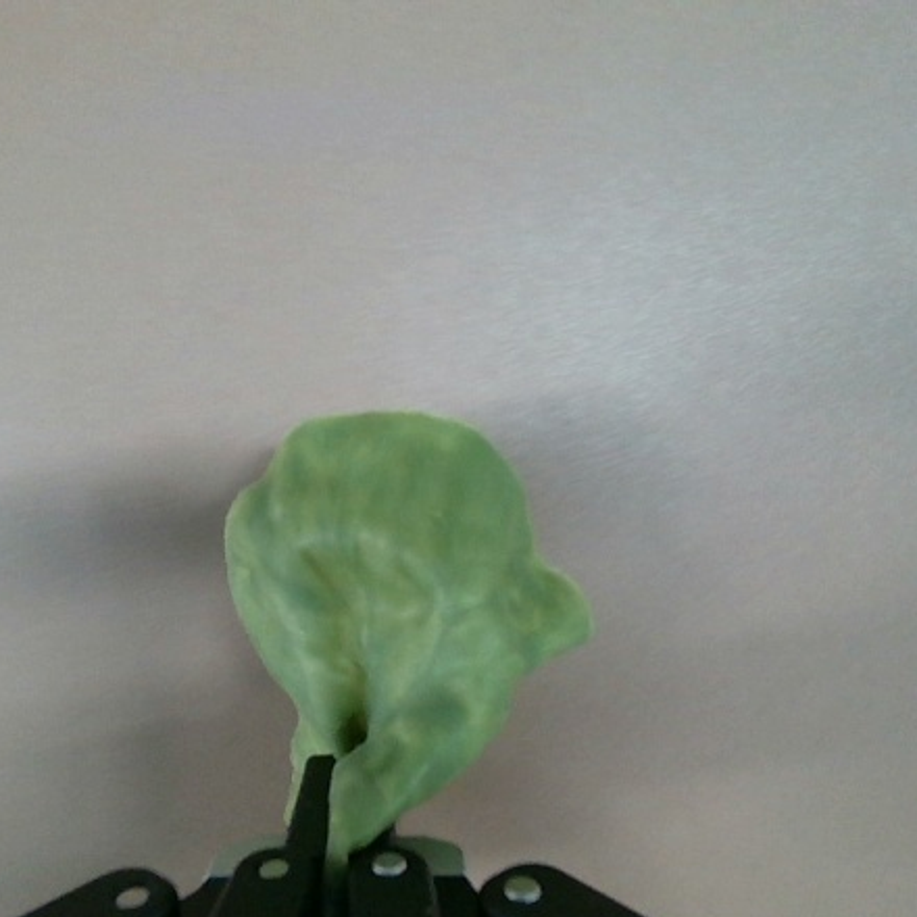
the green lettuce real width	61 millimetres.
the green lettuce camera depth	152 millimetres.
